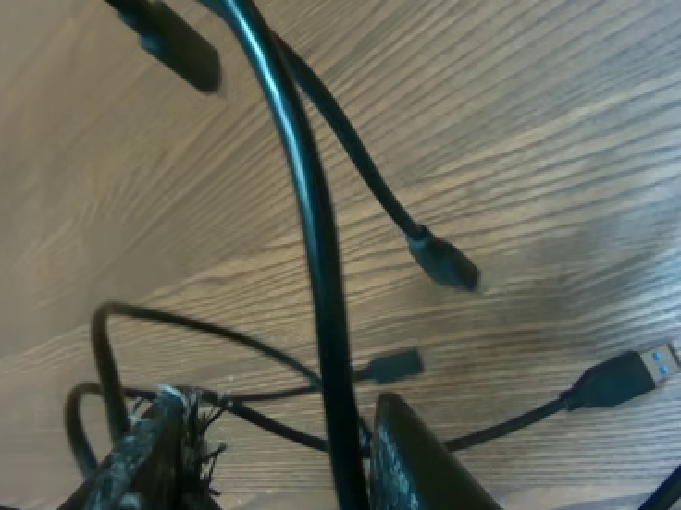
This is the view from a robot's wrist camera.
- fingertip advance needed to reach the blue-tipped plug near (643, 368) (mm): 127
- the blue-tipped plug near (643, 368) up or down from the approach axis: down
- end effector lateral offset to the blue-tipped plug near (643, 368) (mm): 145 to the right
